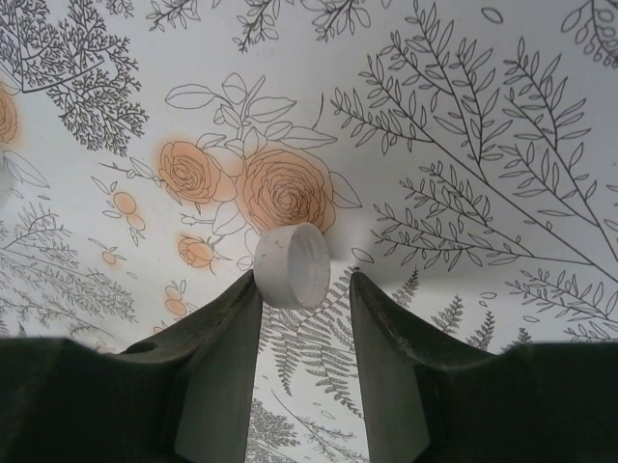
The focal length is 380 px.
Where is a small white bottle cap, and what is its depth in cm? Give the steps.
Position in the image: (293, 260)
Endpoints: (292, 226), (292, 308)
Apparent span = 308 - 226 = 82 px
Actual span ≈ 2.9 cm
Depth = focal length · actual span / apparent span = 380 · 2.9 / 82 = 13.4 cm
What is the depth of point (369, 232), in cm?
13.7
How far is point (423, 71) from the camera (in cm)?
10.4
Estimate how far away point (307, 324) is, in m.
0.172
